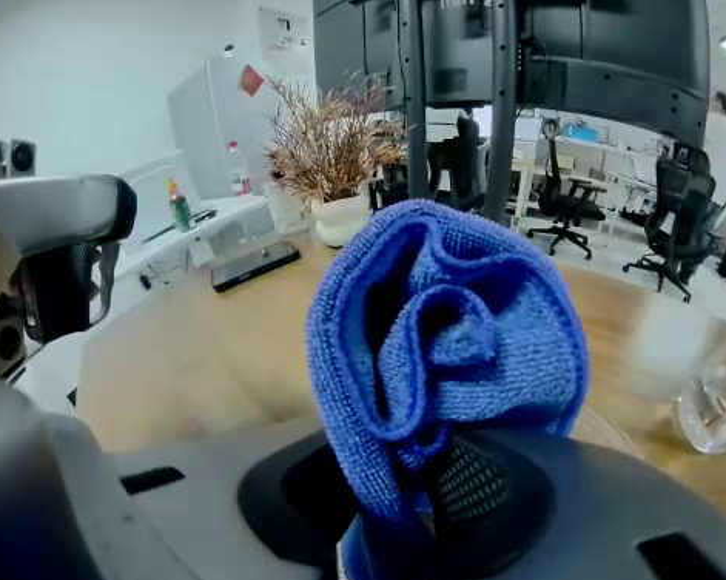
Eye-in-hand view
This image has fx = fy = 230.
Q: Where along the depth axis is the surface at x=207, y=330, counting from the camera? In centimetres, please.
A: The camera is 27.5 centimetres from the surface at x=207, y=330.
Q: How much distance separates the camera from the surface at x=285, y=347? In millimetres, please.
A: The surface at x=285, y=347 sits about 232 millimetres away.
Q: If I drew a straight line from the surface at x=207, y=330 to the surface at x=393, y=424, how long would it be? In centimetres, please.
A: Roughly 29.4 centimetres in a straight line.
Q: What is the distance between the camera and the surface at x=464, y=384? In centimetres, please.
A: Looks like 7.0 centimetres.
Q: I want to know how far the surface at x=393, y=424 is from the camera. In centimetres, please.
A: About 6.6 centimetres.
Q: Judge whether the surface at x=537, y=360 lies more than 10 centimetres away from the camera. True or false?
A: False.
